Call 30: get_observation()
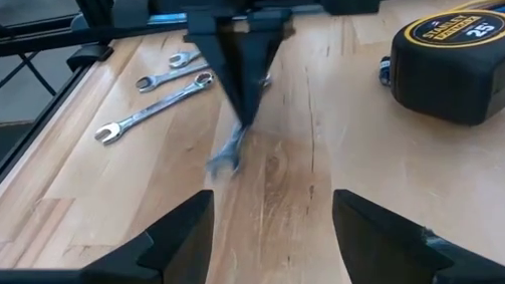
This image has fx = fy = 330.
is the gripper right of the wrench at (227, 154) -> yes
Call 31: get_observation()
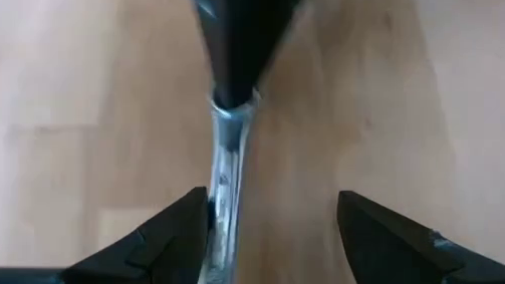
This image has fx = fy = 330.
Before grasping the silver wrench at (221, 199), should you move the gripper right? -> no
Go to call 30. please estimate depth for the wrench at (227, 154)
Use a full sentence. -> From where the picture was taken, the wrench at (227, 154) is about 10 in away.
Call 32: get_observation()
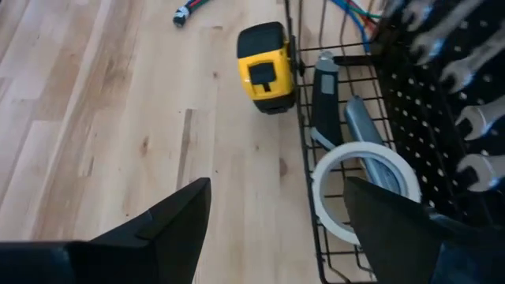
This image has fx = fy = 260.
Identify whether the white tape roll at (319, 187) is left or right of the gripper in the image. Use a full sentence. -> Horizontally, the white tape roll at (319, 187) is offset from the gripper to the right.
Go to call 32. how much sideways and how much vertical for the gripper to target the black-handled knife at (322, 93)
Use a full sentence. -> Lining up the fingers on the black-handled knife at (322, 93) means moving them 3 in to the right and 0 in up.
